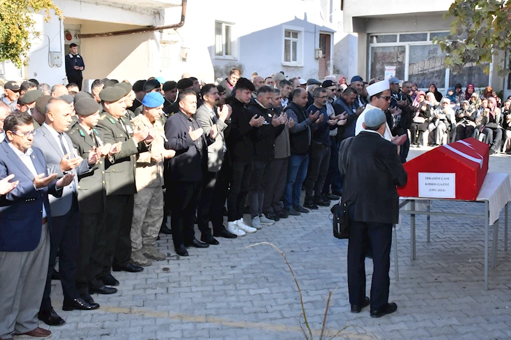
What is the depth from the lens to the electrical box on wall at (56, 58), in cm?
1382.0
